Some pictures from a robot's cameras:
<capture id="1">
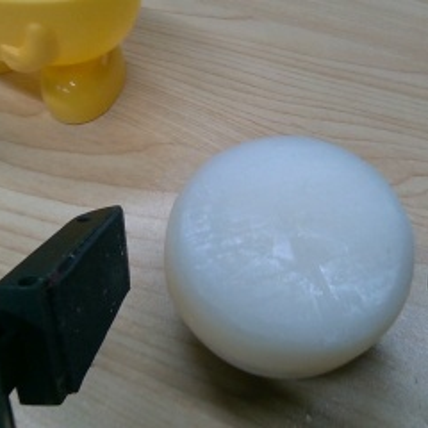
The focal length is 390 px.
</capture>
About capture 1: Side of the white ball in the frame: right.
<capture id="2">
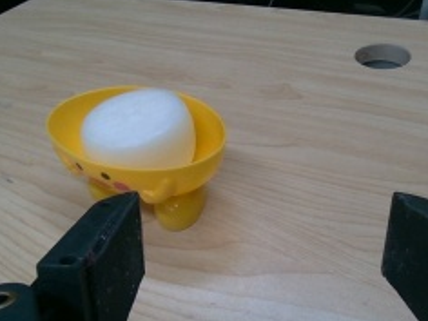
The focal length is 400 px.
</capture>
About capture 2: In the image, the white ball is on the left.
